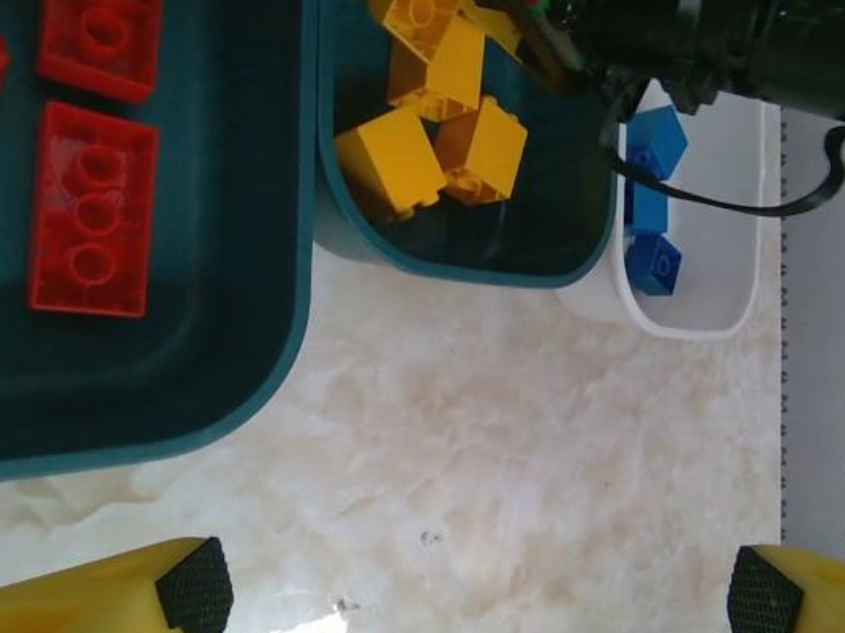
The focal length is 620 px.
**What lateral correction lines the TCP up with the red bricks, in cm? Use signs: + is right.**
-12.6

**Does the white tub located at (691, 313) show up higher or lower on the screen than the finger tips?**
higher

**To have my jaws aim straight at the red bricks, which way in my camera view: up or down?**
up

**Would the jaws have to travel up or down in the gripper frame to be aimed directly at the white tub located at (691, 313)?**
down

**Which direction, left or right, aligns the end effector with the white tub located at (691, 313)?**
right

